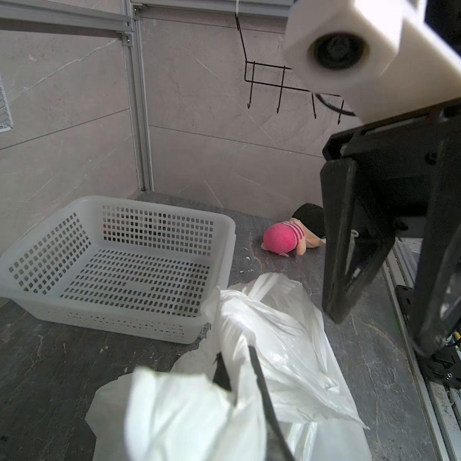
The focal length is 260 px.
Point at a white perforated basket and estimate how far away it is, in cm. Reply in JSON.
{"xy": [110, 260], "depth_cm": 56.2}
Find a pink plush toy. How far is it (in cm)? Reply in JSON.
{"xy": [281, 237], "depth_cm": 61.5}
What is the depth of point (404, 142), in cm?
11.2
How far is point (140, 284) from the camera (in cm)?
51.7
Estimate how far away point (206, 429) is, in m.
0.067
